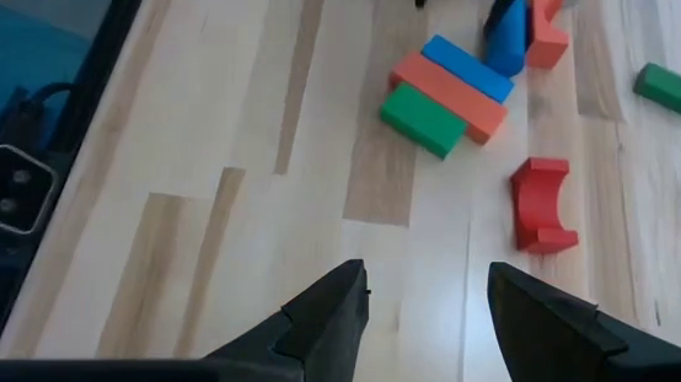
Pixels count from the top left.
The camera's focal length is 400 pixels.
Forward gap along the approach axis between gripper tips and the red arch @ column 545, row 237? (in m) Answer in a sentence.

In the pointing direction, the distance still to close between the jaws and the red arch @ column 545, row 237 is 0.135 meters.

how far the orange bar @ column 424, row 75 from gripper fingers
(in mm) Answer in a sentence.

The orange bar @ column 424, row 75 sits 228 millimeters from the gripper's fingertips.

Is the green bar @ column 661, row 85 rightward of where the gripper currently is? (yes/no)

yes

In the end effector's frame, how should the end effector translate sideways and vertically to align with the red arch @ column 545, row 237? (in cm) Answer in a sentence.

To center the red arch @ column 545, row 237 on the tool axis, the gripper moves 8.7 centimeters to the right and 5.1 centimeters down.

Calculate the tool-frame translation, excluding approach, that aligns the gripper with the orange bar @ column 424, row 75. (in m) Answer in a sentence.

Aligning the claw with the orange bar @ column 424, row 75 in the tool frame takes 0.014 meters to the right and 0.043 meters up.

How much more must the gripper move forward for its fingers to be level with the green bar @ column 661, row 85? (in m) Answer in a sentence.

Depth-wise, along the approach, the green bar @ column 661, row 85 lies in front of the fingers by 0.245 meters.

